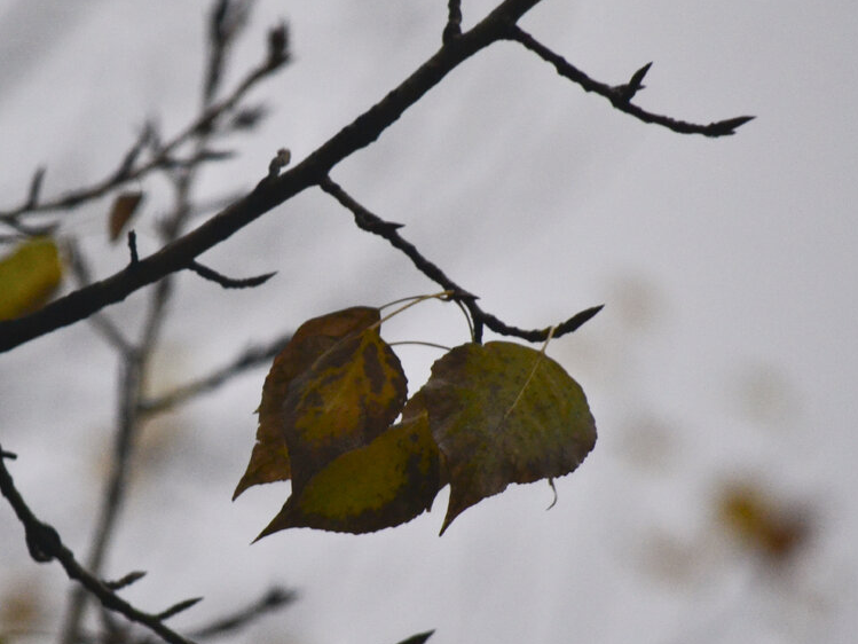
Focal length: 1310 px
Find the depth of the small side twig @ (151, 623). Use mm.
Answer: 379 millimeters
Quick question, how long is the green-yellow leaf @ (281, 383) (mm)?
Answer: 60 millimeters
